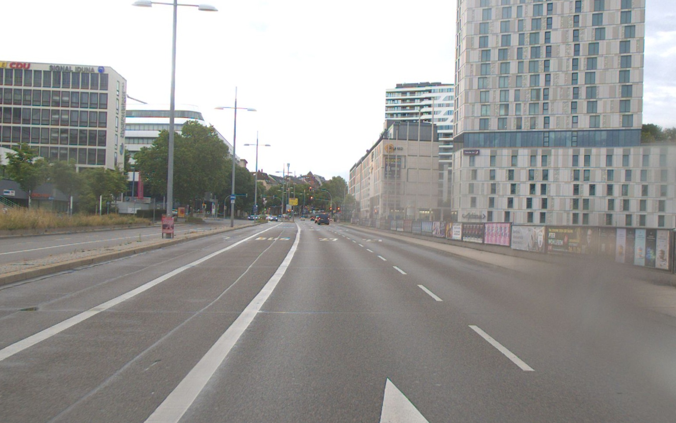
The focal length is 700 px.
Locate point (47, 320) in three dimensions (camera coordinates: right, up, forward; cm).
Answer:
(-421, -150, 1026)

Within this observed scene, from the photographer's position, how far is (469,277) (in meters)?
17.7

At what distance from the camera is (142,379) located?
21.7ft

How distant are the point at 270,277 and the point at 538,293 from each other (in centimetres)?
654

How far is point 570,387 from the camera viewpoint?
6291mm

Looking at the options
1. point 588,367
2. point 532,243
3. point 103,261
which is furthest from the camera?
point 532,243

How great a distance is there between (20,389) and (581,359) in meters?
5.73

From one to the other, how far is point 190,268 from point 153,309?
8216 mm

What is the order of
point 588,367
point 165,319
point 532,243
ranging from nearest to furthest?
point 588,367
point 165,319
point 532,243

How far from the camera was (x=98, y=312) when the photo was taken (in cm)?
1111

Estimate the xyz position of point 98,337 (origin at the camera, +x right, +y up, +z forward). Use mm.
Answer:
(-2997, -1503, 8861)

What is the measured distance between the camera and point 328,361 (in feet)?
24.3

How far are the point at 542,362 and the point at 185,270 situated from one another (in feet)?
43.8

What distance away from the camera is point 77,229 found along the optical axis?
56706 mm

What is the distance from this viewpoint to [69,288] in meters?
14.6

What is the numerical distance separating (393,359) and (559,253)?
1616 centimetres

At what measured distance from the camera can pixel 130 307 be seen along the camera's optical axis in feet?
38.5

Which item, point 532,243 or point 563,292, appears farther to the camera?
point 532,243

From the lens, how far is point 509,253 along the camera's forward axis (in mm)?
27194

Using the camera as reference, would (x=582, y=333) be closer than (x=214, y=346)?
No

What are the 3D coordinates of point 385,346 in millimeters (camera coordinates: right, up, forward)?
(571, -1532, 8342)

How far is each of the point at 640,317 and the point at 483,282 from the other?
5898 mm

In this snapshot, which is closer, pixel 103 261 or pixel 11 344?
pixel 11 344
